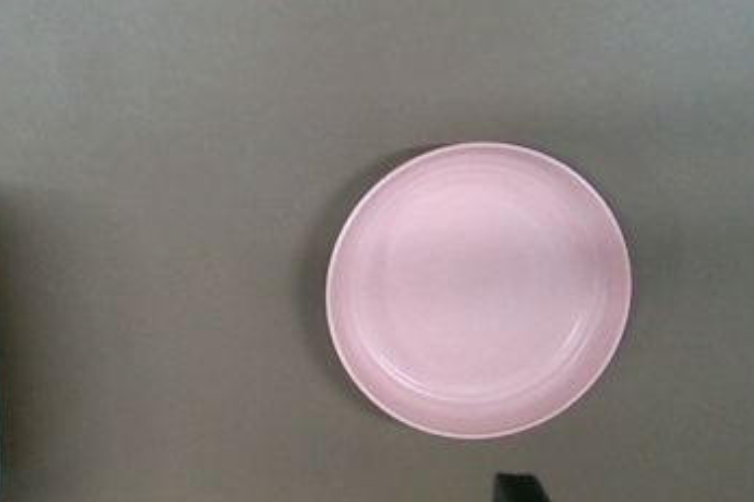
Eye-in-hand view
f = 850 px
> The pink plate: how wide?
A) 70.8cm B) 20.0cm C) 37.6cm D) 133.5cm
B
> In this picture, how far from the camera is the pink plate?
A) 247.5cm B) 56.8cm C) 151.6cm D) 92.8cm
B
